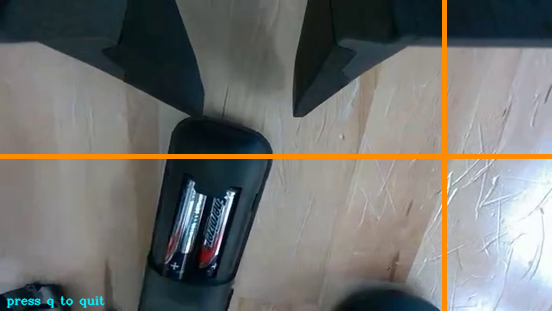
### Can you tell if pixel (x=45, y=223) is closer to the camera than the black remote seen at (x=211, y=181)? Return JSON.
{"estimate": false}

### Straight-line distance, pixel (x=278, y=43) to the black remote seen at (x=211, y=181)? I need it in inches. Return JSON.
{"estimate_in": 2.4}

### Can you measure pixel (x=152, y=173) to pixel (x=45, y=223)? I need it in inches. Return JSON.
{"estimate_in": 2.5}

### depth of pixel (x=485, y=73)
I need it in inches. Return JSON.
{"estimate_in": 4.6}

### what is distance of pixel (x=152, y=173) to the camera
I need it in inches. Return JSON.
{"estimate_in": 5.1}

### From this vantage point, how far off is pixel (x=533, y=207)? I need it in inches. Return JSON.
{"estimate_in": 5.4}

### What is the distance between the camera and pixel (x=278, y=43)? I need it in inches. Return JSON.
{"estimate_in": 4.4}

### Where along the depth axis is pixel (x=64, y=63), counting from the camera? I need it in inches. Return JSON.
{"estimate_in": 4.5}

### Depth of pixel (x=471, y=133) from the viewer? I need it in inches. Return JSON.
{"estimate_in": 4.9}

